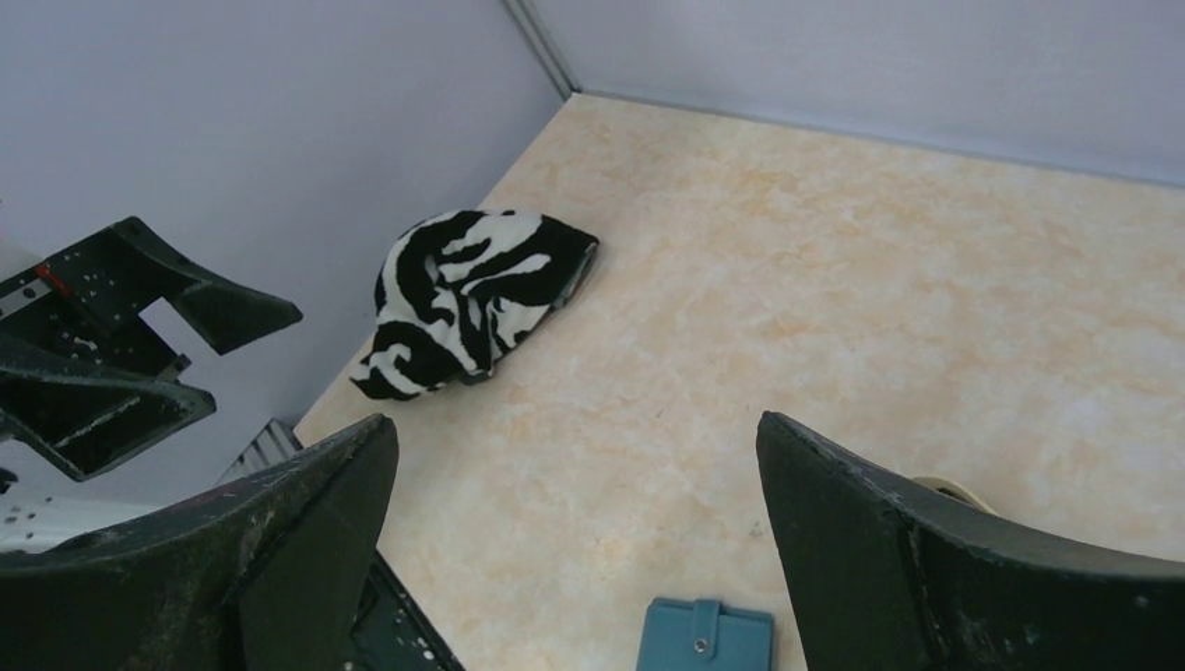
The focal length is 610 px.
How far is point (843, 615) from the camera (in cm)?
10.0
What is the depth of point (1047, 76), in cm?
51.3
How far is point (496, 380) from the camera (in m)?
0.75
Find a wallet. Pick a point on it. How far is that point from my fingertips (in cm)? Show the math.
Where the fingertips would meet: pixel (576, 423), depth ≈ 14.9 cm
Wallet: pixel (702, 635), depth ≈ 47.7 cm
Ahead = object depth - fingertip depth = 47.7 - 14.9 = 32.8 cm
Right of the fingertips ≈ 9.1 cm
Down from the fingertips ≈ 21.4 cm
Distance = √(ahead² + right² + down²) = √(32.8² + 9.1² + 21.4²) = 40.2 cm
